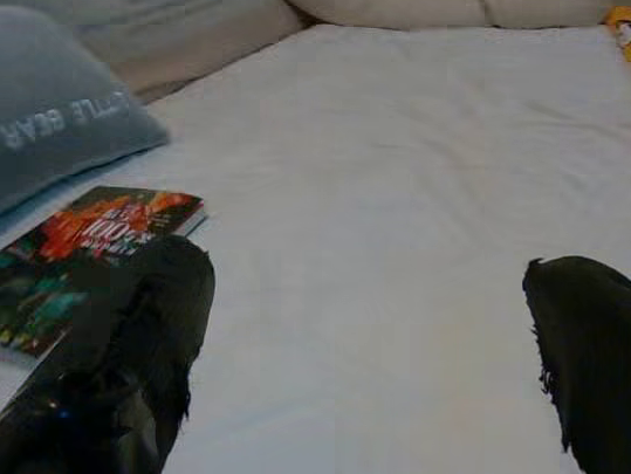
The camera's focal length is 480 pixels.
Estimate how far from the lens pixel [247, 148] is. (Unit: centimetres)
61.5 cm.

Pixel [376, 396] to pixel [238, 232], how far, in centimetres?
22.0 cm.

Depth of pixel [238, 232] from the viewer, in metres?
0.458 m.

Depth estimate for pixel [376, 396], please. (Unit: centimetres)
30.0 cm.

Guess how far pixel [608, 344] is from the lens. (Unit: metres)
0.072 m.

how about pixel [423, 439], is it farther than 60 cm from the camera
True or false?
False.

